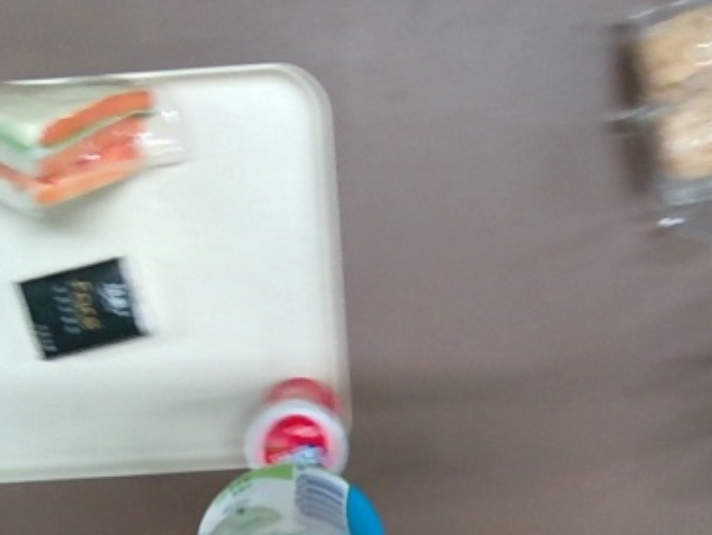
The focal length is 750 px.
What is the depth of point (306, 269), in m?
0.505
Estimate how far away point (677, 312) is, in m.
0.515
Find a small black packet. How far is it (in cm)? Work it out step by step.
Location: (84, 308)
Endpoints: (33, 321), (134, 295)
Apparent size = √((134 - 33)² + (321 - 295)²) = 104 px
Physical size ≈ 6.9 cm
Depth = focal length × physical size / apparent size = 750 × 6.9 / 104 = 49.8 cm
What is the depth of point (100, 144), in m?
0.436
